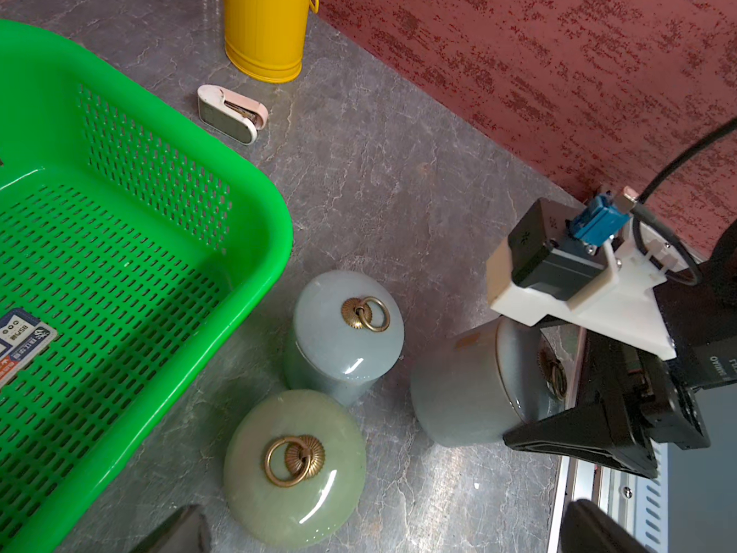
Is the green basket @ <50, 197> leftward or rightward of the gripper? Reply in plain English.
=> Relative to the end effector, the green basket @ <50, 197> falls on the left.
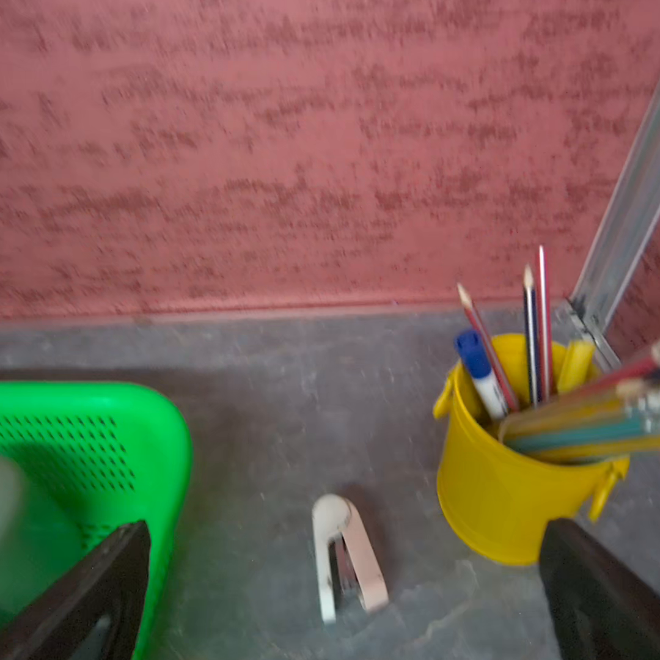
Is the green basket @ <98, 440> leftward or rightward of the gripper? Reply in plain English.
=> Relative to the end effector, the green basket @ <98, 440> falls on the left.
